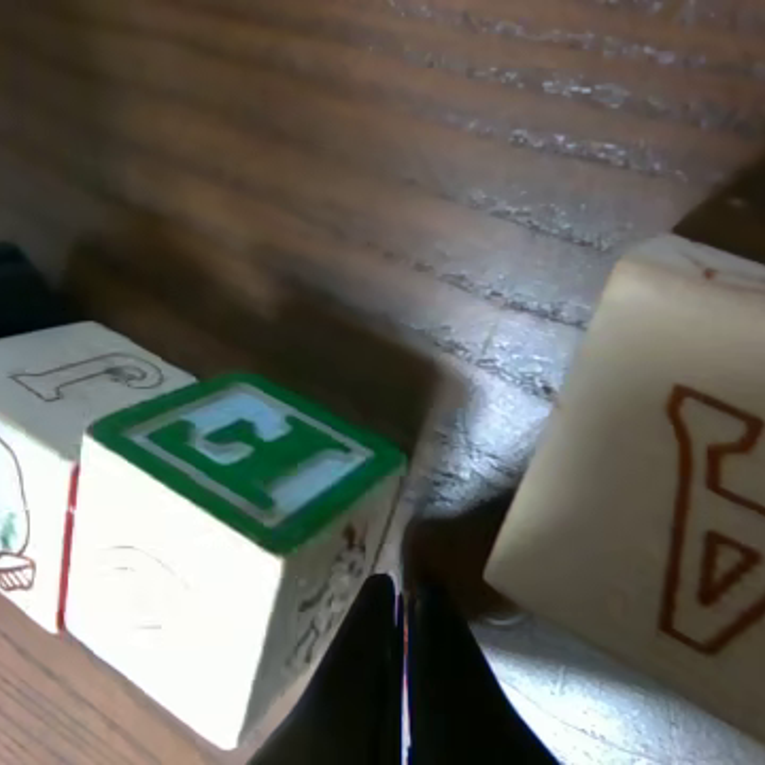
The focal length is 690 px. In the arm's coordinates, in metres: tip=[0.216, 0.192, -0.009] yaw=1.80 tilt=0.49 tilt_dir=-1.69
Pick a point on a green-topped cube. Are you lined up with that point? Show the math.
Green-topped cube: pixel (230, 540)
Going straight down, the gripper lands at: (410, 610)
Error right in the image: about -0.006 m
Error up in the image: about 0.024 m
Image right, in the arm's axes = (cos(yaw), sin(yaw)) = (cos(1.80), sin(1.80)) = (-0.227, 0.974)
Image up, in the arm's axes = (-sin(yaw), cos(yaw)) = (-0.974, -0.227)
Move = error right * image right + error up * image up = -0.006 * (-0.227, 0.974) + 0.024 * (-0.974, -0.227) = (-0.022, -0.011) m
Target = tip + move = (0.216, 0.192) + (-0.022, -0.011) = (0.194, 0.181) m
Length of the move = sqrt((-0.022)^2 + (-0.011)^2) = 0.025 m
Lined up (within 0.02 m)? 0.025 >= 0.02, so no
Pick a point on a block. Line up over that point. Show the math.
Block: pixel (740, 530)
Going straight down, the gripper lands at: (410, 610)
Error right in the image: about 0.039 m
Error up in the image: about 0.036 m
Image right, in the arm's axes = (cos(yaw), sin(yaw)) = (cos(1.80), sin(1.80)) = (-0.227, 0.974)
Image up, in the arm's axes = (-sin(yaw), cos(yaw)) = (-0.974, -0.227)
Move = error right * image right + error up * image up = 0.039 * (-0.227, 0.974) + 0.036 * (-0.974, -0.227) = (-0.044, 0.030) m
Target = tip + move = (0.216, 0.192) + (-0.044, 0.030) = (0.172, 0.222) m
Length of the move = sqrt((-0.044)^2 + 0.030^2) = 0.053 m
Lined up already (within 0.02 m)? 0.053 >= 0.02, so no
